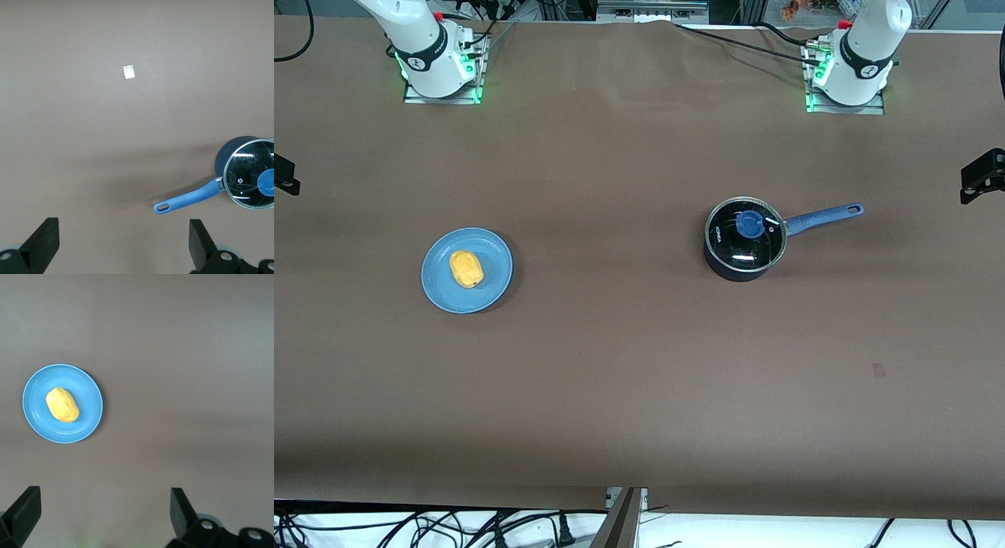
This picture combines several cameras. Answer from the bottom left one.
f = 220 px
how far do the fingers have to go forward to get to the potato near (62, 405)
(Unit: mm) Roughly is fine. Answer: roughly 358 millimetres
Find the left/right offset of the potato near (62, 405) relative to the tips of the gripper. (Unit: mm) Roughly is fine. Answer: left: 125 millimetres
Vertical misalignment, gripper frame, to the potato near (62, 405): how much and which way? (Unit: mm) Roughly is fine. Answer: up: 35 millimetres
